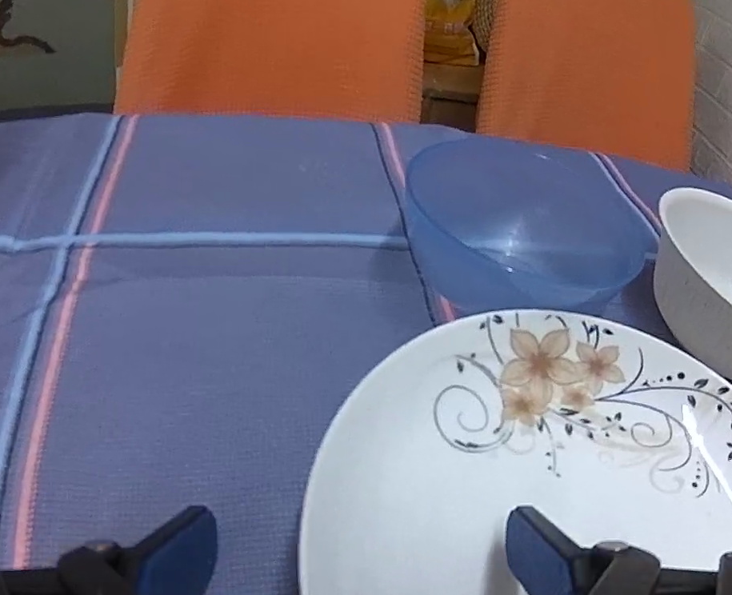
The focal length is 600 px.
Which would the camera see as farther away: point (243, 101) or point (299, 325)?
point (243, 101)
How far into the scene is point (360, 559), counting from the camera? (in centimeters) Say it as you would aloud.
thirteen centimetres
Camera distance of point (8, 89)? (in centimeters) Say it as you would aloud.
one hundred thirteen centimetres
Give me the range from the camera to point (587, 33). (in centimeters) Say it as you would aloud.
seventy-six centimetres
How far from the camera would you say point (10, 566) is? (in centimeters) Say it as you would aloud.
thirteen centimetres
